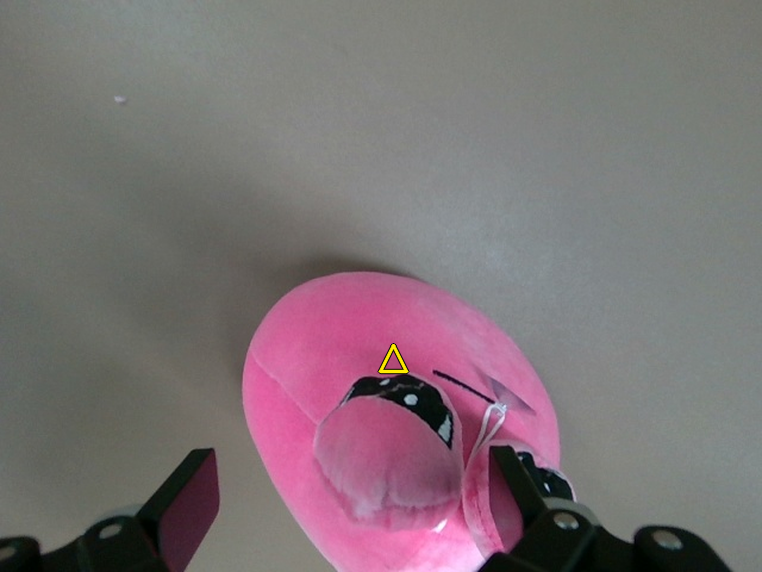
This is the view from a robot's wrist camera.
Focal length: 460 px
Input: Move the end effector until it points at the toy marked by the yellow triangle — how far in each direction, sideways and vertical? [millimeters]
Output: right: 17 mm and up: 10 mm
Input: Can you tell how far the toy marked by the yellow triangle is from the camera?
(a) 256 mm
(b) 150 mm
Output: (a)
